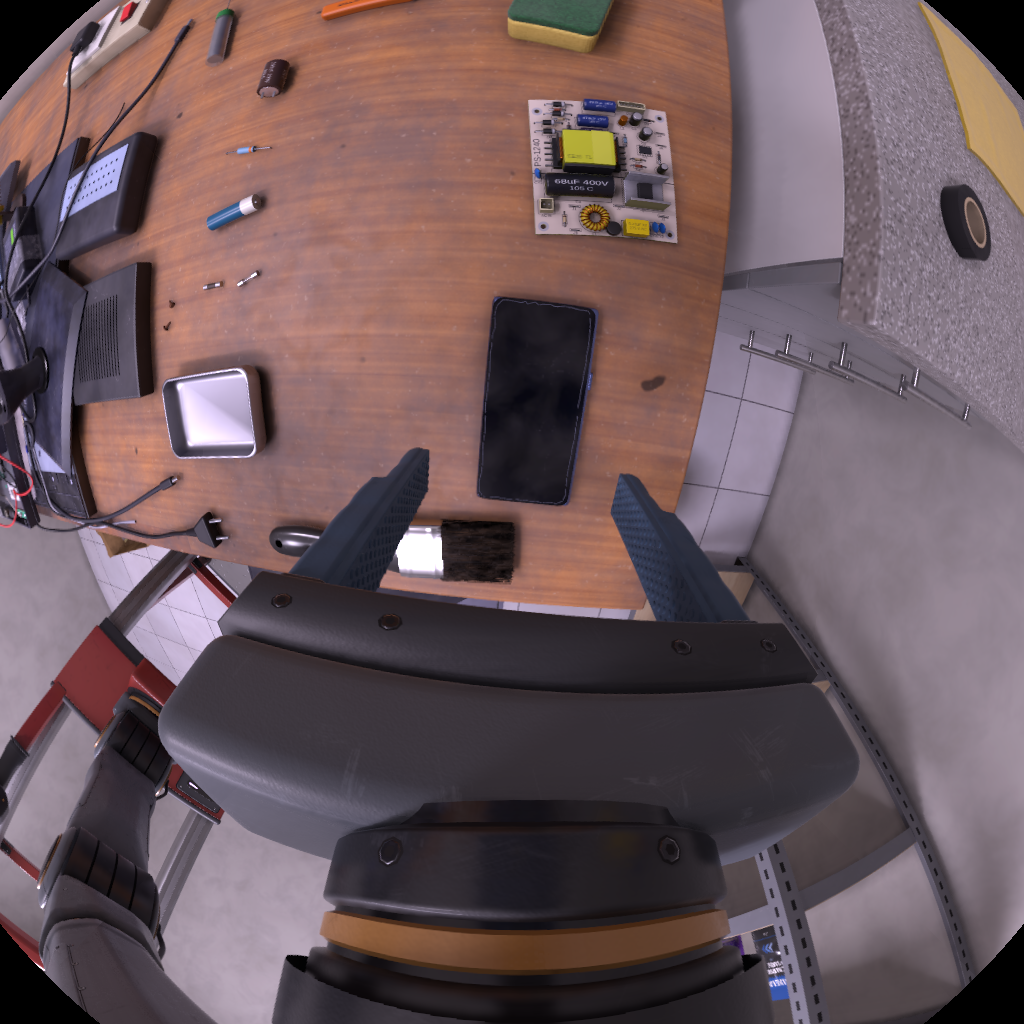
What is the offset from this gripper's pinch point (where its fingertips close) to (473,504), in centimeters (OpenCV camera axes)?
(-3.6, 1.0, 10.1)

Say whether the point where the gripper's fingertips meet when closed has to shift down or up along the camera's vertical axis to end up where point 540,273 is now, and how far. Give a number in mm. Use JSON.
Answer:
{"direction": "up", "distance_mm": 144}

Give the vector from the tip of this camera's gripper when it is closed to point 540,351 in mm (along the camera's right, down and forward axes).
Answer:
(13, -91, 41)

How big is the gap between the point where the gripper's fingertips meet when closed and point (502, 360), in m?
0.096

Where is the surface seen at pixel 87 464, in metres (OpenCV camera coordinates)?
(-0.535, -0.060, 0.289)

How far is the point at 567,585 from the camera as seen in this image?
1.121 ft

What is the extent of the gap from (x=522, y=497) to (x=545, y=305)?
0.139 metres

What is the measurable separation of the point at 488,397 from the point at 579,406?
2.48 inches

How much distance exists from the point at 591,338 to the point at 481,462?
4.60 inches

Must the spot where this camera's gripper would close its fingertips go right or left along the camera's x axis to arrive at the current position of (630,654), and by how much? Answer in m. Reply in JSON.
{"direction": "right", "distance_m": 0.017}

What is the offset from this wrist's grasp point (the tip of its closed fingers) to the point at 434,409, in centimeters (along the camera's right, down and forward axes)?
(-6.2, -5.8, 6.8)

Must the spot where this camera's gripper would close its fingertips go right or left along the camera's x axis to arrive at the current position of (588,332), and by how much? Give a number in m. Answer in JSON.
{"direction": "right", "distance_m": 0.045}

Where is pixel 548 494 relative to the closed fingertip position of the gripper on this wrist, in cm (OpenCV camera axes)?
(2.1, 0.3, 8.7)

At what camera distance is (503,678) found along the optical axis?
63 millimetres

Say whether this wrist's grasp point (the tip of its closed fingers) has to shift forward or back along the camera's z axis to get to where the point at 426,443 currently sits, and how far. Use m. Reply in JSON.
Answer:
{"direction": "forward", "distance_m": 0.079}

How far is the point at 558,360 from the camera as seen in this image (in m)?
0.251

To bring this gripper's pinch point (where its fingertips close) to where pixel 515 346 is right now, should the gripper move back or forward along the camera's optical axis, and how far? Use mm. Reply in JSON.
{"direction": "forward", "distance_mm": 39}

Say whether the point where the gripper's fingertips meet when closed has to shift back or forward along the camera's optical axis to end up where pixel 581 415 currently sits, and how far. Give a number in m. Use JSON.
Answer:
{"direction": "forward", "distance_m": 0.060}

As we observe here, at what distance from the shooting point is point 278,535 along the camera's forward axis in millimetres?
309

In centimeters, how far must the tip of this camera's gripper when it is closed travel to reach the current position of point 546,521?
11.1
